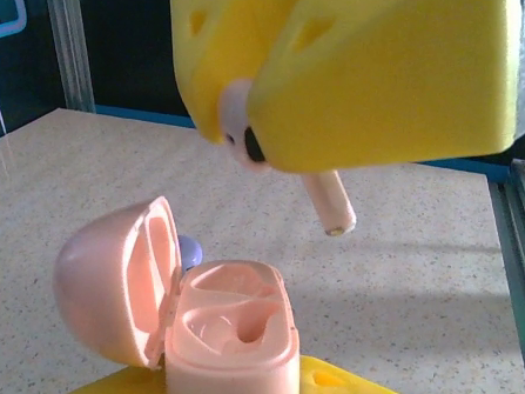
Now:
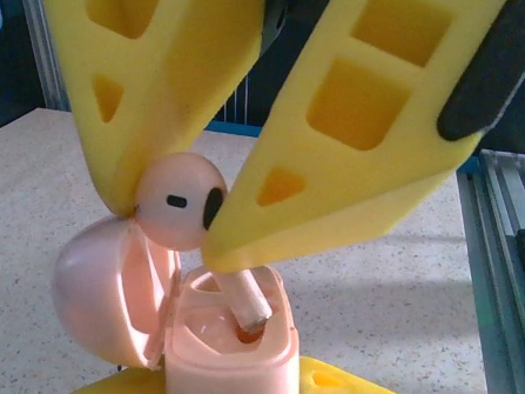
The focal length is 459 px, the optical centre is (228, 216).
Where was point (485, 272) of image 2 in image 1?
[523, 286]
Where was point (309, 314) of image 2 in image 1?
[339, 324]
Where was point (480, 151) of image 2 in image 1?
[512, 159]
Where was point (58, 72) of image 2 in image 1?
[80, 72]
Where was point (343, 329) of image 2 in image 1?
[375, 341]
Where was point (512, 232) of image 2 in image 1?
out of view
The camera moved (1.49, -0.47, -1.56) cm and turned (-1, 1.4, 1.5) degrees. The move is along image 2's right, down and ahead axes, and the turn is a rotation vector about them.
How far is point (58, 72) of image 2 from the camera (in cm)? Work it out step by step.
In image 1: (80, 72)
Lens distortion: small
Corrected for the turn = (80, 72) rotated by (1, -1.4, -1.5) degrees = (63, 66)
Shift in y = 66 - 72 = -6 px, too small to triangulate
Estimated depth: about 81.7 cm
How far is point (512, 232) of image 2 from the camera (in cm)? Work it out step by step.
In image 1: out of view, so can't triangulate
Estimated depth: about 50.7 cm
